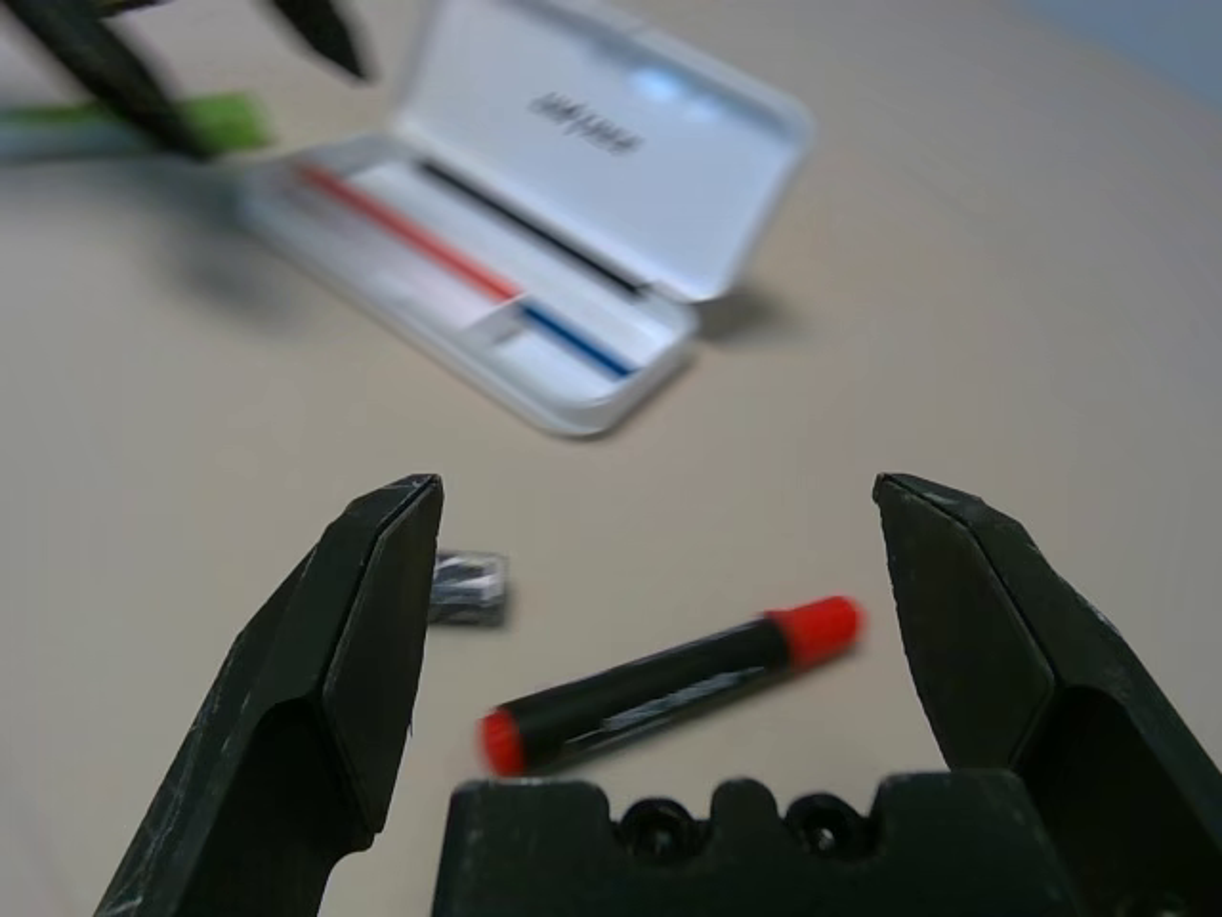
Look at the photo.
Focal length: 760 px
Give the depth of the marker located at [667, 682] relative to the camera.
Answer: about 7.6 in
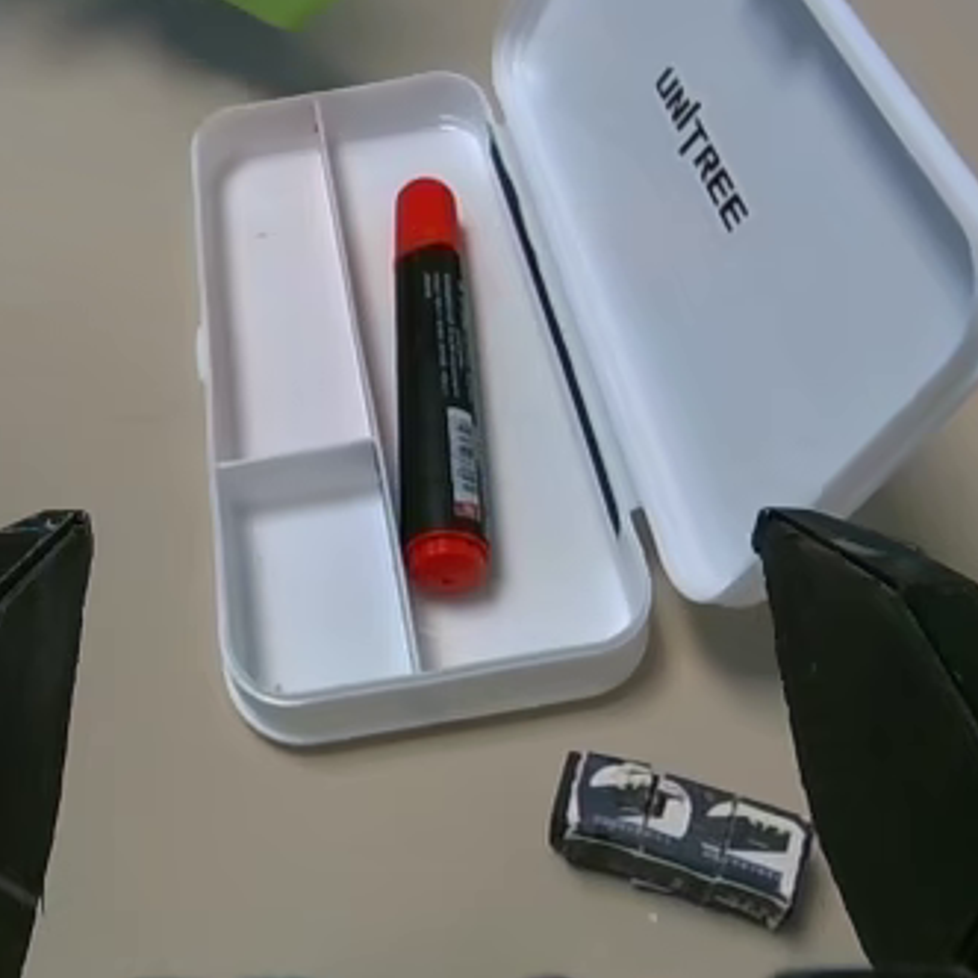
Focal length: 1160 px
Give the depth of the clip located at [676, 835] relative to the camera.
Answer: about 7.3 in
